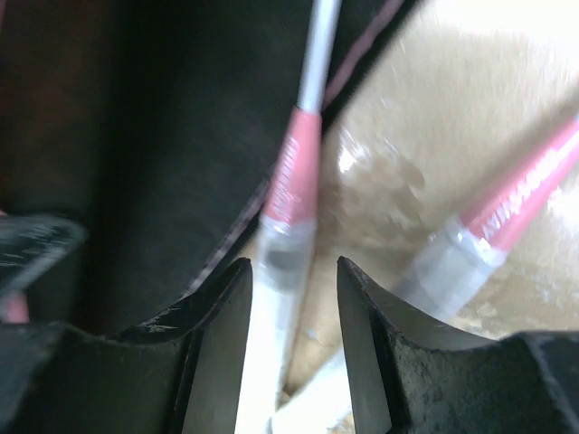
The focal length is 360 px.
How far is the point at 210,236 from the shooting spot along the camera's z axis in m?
0.19

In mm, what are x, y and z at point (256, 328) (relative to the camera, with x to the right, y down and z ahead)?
(-20, 52, 176)

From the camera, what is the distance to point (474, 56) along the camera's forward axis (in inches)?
4.67

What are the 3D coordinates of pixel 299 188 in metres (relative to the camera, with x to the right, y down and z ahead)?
(0.001, -0.013, 0.137)

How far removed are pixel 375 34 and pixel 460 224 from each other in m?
0.07

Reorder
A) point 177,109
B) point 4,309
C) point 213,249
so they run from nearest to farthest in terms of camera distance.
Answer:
1. point 4,309
2. point 177,109
3. point 213,249

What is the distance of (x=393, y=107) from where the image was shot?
136mm

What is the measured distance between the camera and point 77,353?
3.7 centimetres

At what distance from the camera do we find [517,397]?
0.03 m

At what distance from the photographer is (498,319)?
149mm

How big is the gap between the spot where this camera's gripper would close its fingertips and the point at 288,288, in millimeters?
17

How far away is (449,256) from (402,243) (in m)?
0.03

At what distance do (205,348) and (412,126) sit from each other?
108 mm

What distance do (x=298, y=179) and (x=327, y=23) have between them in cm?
5.6

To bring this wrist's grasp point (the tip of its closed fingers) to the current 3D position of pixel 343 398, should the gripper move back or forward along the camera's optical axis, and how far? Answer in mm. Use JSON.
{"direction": "forward", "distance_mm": 34}

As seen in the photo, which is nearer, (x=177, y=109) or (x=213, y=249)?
(x=177, y=109)

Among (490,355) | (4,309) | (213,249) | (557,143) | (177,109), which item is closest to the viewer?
(490,355)

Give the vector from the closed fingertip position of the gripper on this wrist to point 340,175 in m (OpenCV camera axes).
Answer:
(0.021, -0.038, 0.006)

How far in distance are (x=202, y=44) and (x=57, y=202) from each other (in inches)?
3.40

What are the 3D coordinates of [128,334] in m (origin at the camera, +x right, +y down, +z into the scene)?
(-0.034, 0.022, 0.071)

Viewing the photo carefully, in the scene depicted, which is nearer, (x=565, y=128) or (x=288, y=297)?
(x=565, y=128)

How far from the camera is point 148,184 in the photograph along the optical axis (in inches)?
7.48

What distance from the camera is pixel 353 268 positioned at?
0.414 feet

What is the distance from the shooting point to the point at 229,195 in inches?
7.04

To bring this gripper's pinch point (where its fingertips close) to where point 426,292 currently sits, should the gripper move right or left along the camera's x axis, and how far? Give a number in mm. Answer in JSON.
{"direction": "right", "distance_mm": 50}

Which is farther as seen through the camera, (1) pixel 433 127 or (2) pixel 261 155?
(2) pixel 261 155

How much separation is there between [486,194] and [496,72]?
0.134ft
